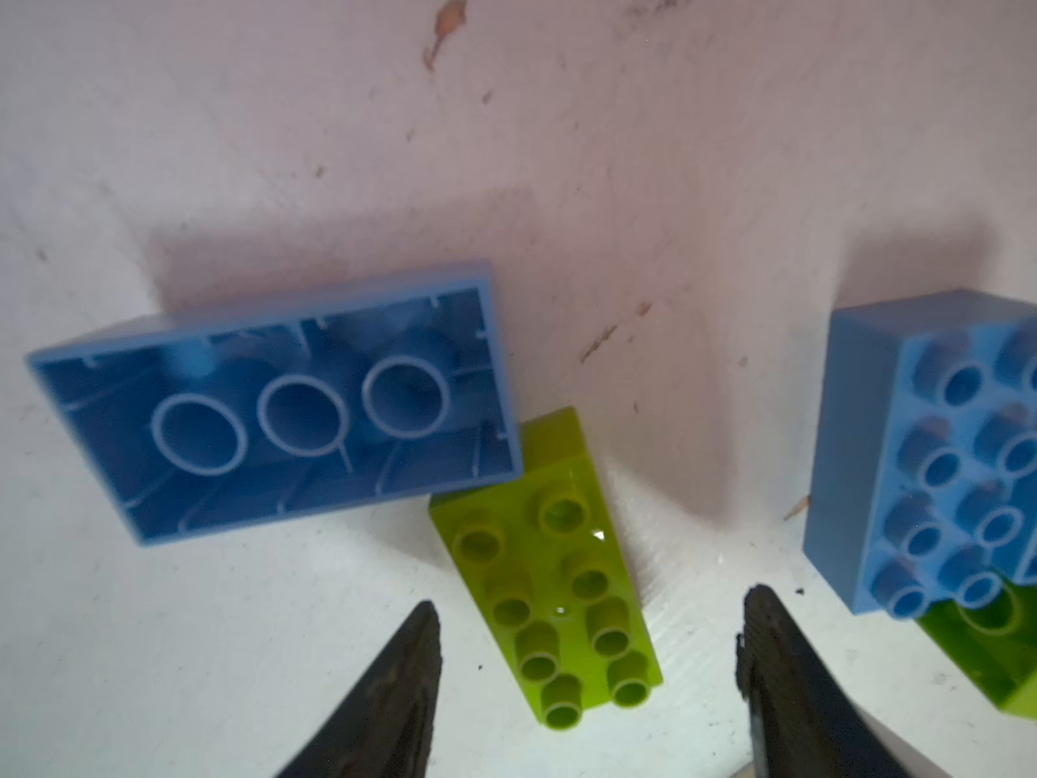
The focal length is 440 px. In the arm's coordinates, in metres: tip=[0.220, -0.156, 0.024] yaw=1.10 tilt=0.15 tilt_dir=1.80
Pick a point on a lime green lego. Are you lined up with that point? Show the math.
Lime green lego: at (554, 579)
Spot straight below the gripper: (551, 634)
Error right in the picture ≈ 0.001 m
Error up in the picture ≈ 0.016 m
Picture right, in the arm's axes = (cos(yaw), sin(yaw)) = (cos(1.10), sin(1.10)) = (0.454, 0.891)
Picture up, in the arm's axes = (-sin(yaw), cos(yaw)) = (-0.891, 0.454)
Move = error right × picture right + error up × picture up = 0.001 × (0.454, 0.891) + 0.016 × (-0.891, 0.454) = (-0.014, 0.008) m
Goal = tip + move = (0.220, -0.156) + (-0.014, 0.008) = (0.206, -0.148) m
Distance to move = √((-0.014)² + 0.008²) = 0.016 m
Lined up (within 0.02 m)? 0.016 < 0.02, so yes
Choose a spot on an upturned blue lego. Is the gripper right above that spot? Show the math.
Upturned blue lego: at (279, 404)
Spot straight below the gripper: (551, 634)
Error right in the picture ≈ -0.042 m
Error up in the picture ≈ 0.054 m
Picture right, in the arm's axes = (cos(yaw), sin(yaw)) = (cos(1.10), sin(1.10)) = (0.454, 0.891)
Picture up, in the arm's axes = (-sin(yaw), cos(yaw)) = (-0.891, 0.454)
Move = error right × picture right + error up × picture up = -0.042 × (0.454, 0.891) + 0.054 × (-0.891, 0.454) = (-0.067, -0.013) m
Goal = tip + move = (0.220, -0.156) + (-0.067, -0.013) = (0.153, -0.169) m
Distance to move = √((-0.067)² + (-0.013)²) = 0.068 m
Lined up (within 0.02 m)? 0.068 ≥ 0.02, so no
